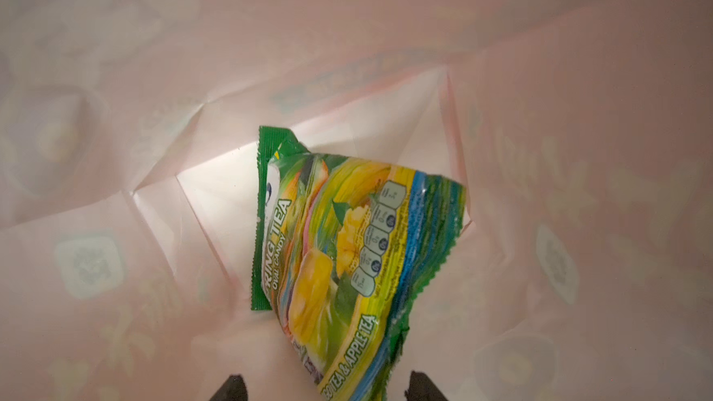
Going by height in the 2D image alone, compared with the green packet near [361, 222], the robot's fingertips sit lower.
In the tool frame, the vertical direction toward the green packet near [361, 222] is up.
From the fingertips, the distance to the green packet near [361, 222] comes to 2.3 in.
